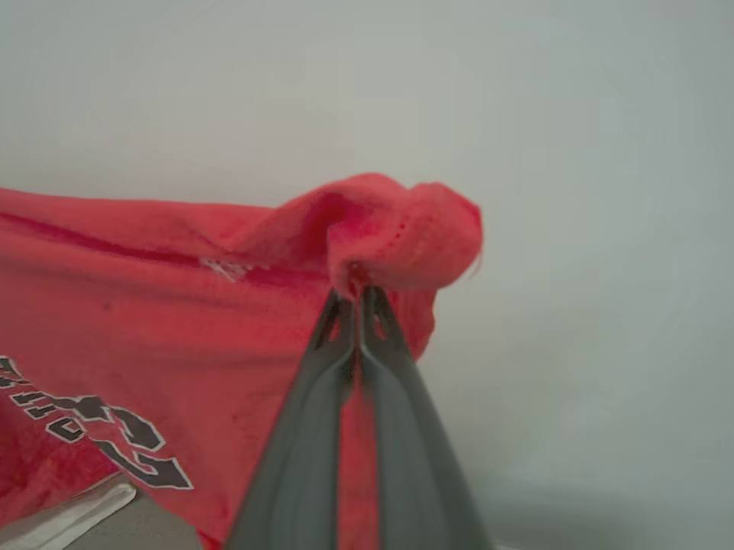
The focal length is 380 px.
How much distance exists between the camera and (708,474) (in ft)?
1.220

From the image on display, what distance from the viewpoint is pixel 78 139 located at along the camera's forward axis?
25.5 cm

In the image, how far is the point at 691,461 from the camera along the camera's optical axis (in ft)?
1.192

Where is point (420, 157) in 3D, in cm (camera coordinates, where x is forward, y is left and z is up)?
(23.3, -3.3, 7.3)

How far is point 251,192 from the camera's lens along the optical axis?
261mm

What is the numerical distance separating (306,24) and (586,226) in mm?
208

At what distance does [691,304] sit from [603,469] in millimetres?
220

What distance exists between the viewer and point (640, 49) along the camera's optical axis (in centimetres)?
18.7

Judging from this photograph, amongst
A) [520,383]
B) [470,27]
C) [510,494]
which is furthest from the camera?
[510,494]

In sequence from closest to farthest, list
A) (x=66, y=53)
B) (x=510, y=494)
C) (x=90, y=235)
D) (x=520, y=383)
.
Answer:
1. (x=90, y=235)
2. (x=66, y=53)
3. (x=520, y=383)
4. (x=510, y=494)

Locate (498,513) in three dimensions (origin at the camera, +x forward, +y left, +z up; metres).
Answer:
(0.452, -0.159, -0.287)

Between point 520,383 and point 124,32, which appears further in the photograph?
point 520,383

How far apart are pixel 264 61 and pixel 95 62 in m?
0.113

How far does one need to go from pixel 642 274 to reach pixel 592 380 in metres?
0.108

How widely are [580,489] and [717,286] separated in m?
0.279

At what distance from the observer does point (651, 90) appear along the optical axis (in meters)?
0.197

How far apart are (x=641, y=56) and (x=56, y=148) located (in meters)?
0.377

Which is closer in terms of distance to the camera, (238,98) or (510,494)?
(238,98)

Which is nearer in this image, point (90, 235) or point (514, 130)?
point (90, 235)

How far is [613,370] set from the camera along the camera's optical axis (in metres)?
0.311

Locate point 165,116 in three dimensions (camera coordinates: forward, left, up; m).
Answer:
(0.238, 0.132, 0.105)

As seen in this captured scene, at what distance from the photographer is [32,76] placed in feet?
0.764

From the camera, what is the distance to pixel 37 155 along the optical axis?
26.7cm
